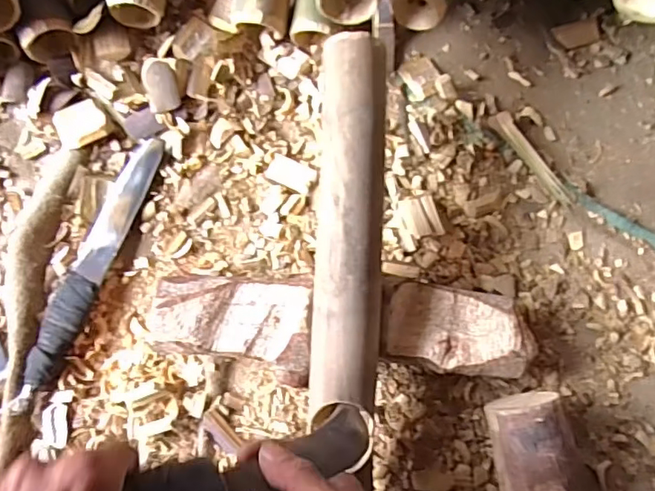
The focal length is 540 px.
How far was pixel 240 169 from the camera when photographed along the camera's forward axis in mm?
560

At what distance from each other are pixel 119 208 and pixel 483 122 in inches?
15.18

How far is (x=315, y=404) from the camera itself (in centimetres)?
43.3

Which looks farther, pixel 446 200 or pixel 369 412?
pixel 446 200

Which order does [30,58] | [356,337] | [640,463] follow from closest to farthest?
1. [356,337]
2. [640,463]
3. [30,58]

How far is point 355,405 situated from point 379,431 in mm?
95

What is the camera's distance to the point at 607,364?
1.707 feet

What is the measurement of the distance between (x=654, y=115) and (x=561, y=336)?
273 millimetres

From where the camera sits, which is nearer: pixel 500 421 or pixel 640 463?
pixel 500 421

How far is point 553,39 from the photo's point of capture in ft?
1.996

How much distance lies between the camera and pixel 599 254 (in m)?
0.545

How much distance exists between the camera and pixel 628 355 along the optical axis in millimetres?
524

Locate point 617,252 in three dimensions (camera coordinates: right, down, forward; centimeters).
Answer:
(29.2, 0.7, 54.5)

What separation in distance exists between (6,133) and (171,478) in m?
0.432

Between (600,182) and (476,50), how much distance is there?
19.7 cm

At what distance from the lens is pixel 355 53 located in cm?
44.8

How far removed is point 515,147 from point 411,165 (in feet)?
0.367

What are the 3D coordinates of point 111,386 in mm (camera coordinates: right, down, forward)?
(-200, 131, 502)

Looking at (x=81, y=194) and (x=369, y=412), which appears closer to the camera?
(x=369, y=412)

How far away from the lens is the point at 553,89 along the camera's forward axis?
0.600m

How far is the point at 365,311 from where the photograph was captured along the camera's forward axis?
1.428 ft

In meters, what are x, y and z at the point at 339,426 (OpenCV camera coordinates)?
(0.008, 0.133, 0.398)

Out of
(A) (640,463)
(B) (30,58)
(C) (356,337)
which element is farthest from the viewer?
(B) (30,58)
